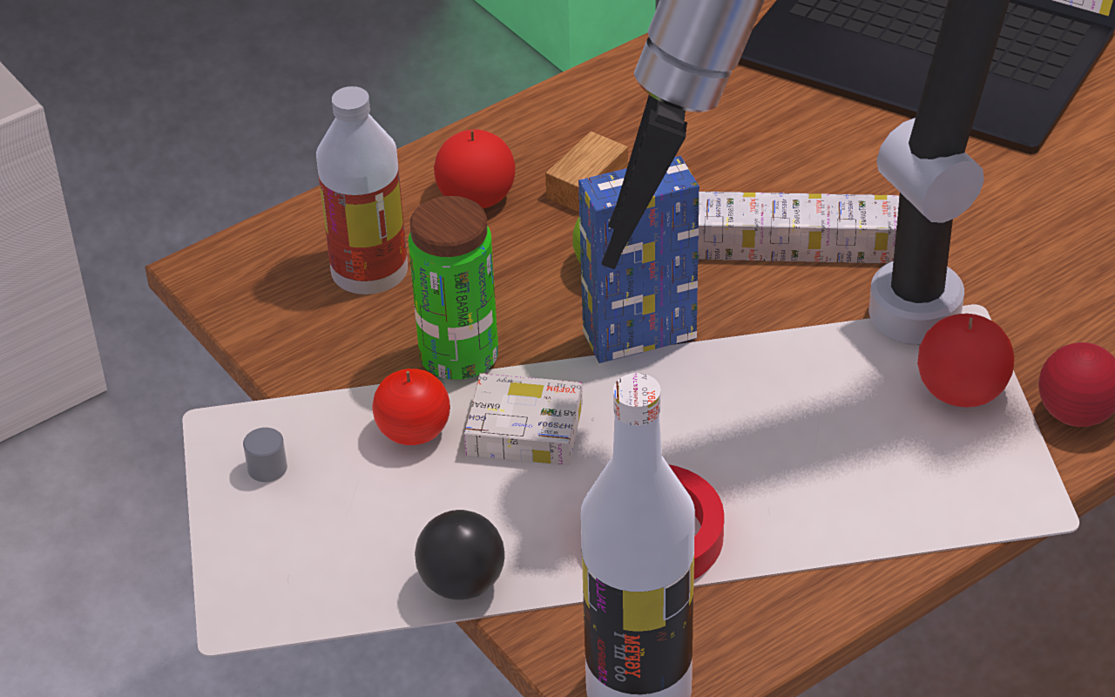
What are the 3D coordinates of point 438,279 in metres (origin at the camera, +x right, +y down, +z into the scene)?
(-0.093, -0.054, 1.836)

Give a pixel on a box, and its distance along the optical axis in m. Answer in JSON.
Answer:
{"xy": [797, 226], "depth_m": 1.987}

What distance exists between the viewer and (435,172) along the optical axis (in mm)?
2053

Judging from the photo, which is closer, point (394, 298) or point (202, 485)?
point (202, 485)

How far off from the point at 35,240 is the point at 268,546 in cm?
100.9

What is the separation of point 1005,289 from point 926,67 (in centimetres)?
29.8

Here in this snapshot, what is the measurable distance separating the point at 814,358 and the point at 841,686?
0.71m

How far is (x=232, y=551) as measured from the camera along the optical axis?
1.79 m

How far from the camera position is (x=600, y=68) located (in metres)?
2.22

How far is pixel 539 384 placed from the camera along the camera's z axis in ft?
6.15

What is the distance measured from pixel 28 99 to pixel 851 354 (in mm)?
1096

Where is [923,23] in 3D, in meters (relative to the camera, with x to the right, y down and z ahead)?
(0.349, -0.310, 2.236)

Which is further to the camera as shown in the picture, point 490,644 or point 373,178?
point 373,178

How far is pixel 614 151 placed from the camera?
2083 mm

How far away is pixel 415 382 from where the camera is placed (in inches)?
72.30

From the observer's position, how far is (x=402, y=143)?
3.23 meters

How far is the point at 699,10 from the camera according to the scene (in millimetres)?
1599

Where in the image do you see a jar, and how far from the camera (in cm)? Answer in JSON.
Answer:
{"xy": [453, 287], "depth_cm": 184.1}

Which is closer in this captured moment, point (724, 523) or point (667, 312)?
point (724, 523)
